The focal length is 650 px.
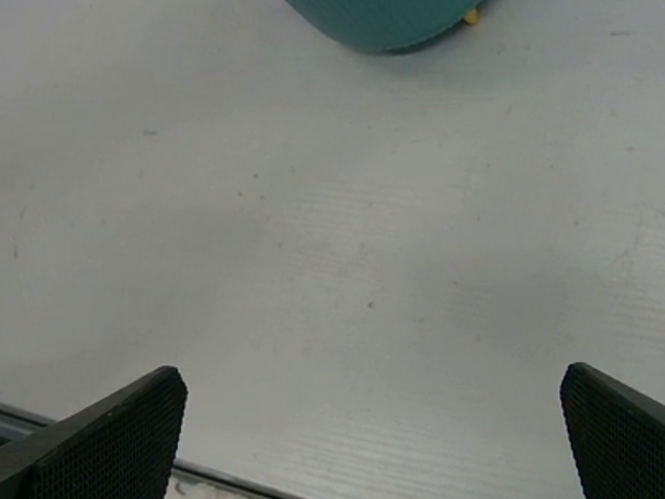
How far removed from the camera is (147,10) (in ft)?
1.69

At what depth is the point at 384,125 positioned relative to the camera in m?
0.39

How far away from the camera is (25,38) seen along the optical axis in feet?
1.92

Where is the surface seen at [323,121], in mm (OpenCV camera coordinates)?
(-5, -79, 411)

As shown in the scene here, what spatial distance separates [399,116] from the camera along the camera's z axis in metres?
0.39

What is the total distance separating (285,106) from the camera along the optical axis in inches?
16.86

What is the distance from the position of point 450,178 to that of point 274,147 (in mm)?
124

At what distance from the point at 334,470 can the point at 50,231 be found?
304mm

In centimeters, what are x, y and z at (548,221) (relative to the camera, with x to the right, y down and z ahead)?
(11.1, -1.4, 32.7)

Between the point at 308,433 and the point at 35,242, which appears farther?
the point at 35,242

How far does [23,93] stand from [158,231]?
0.701 feet

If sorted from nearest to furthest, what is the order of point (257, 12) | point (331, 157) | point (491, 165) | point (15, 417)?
point (491, 165) < point (331, 157) < point (257, 12) < point (15, 417)

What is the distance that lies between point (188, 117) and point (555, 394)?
1.020 ft

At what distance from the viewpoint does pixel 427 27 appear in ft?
1.16

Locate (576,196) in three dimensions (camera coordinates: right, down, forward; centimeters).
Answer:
(12.4, -2.7, 32.3)

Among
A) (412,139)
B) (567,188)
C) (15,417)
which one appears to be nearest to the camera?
(567,188)

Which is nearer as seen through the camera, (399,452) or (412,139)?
(399,452)

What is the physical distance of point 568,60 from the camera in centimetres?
34.1

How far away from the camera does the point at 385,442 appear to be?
343 millimetres

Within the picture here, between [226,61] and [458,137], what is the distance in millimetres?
187

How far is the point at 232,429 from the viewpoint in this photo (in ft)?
1.29

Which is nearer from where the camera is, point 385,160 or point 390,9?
point 390,9

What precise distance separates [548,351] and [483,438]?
2.17 inches
